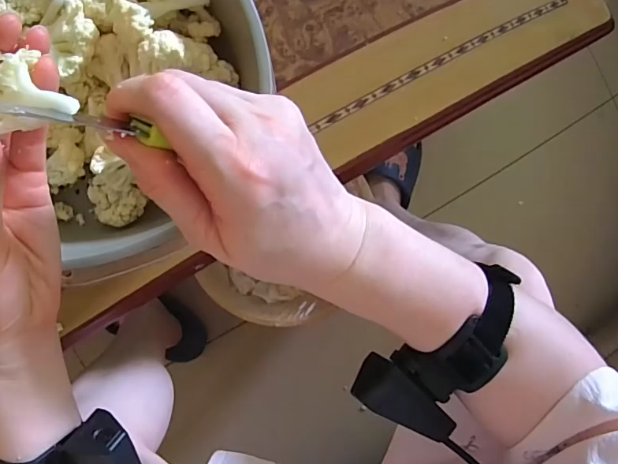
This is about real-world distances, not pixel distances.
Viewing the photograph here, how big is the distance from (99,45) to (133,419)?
0.322m

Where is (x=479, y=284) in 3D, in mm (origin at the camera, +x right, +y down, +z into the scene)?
(96, 25, 258)

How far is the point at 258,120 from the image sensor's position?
0.618 ft

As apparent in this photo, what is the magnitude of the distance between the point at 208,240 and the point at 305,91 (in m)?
0.229

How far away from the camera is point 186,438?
77.2 cm

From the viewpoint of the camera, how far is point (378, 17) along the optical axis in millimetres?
407

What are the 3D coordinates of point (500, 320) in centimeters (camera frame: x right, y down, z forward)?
(10.9, 4.3, 25.4)

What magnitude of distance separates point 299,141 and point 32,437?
204 millimetres

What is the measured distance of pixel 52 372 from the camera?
8.78 inches

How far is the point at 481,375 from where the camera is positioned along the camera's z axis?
0.831 ft

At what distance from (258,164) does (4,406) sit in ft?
0.582

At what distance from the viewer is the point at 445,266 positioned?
25.5 centimetres

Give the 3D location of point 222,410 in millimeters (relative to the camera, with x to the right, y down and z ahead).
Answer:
(-135, 293, 752)

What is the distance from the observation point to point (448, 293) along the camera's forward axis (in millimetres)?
248

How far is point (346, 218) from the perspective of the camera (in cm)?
23.6

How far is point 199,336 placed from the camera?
75.4 centimetres

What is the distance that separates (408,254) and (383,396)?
82 millimetres
